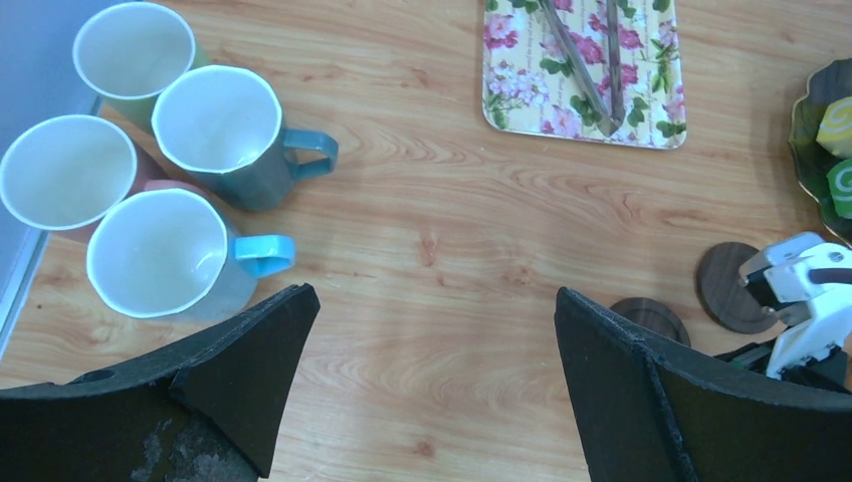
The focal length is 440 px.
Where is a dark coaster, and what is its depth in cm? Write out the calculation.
Location: (646, 311)
Endpoints: (621, 301), (686, 330)
Size in the image = sqrt((686 - 621)**2 + (330 - 301)**2) = 71 px
True size ~ 6.6 cm
Distance from the camera = focal length * true size / size in the image = 440 * 6.6 / 71 = 40.9 cm
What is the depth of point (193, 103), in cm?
30.6
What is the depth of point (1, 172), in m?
0.272
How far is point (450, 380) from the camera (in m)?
0.372
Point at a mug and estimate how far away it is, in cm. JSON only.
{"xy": [223, 135], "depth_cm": 34.2}
